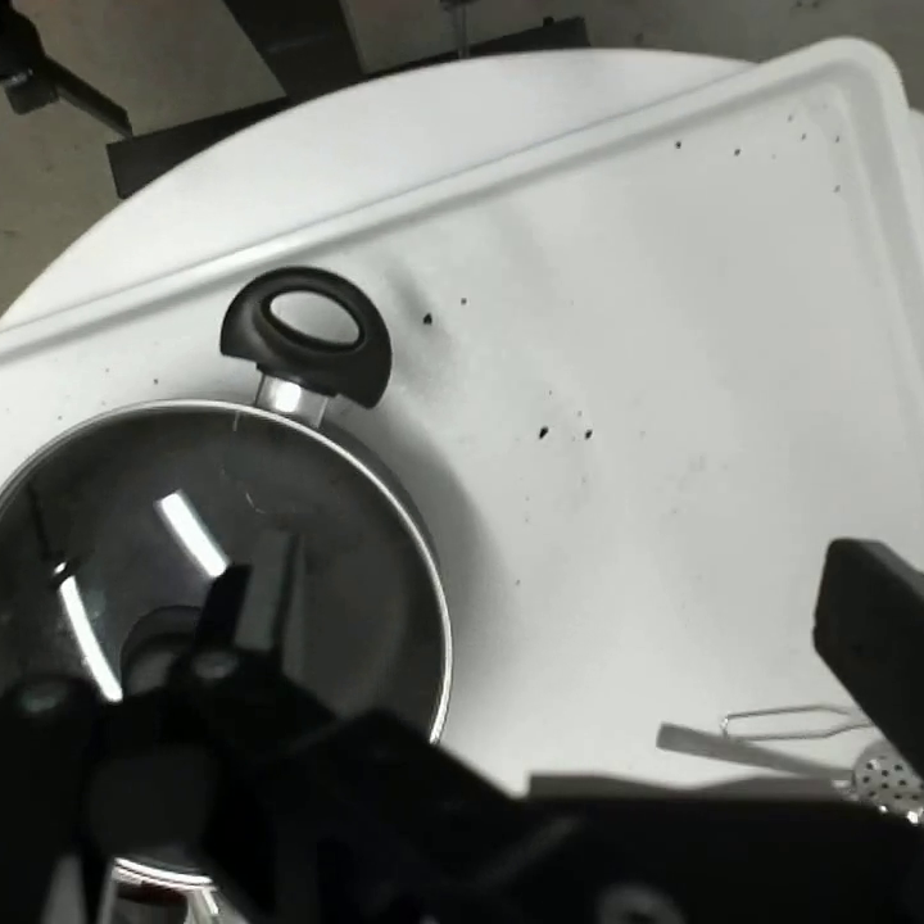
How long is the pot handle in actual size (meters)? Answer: 0.08
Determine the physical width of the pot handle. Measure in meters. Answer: 0.05
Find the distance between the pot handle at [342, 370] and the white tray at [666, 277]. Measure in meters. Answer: 0.20
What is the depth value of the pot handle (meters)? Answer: 0.44
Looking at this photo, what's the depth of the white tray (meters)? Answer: 0.52
